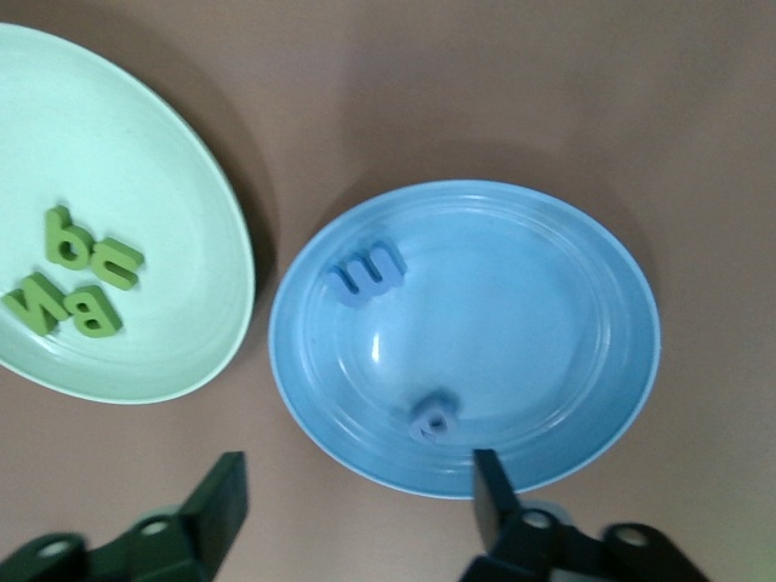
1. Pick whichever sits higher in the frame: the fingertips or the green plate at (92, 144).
the green plate at (92, 144)
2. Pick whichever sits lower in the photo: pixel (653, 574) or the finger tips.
pixel (653, 574)
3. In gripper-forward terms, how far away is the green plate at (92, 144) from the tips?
8.1 cm
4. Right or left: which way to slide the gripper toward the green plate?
left
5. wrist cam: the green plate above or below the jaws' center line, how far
up by 12.4 cm
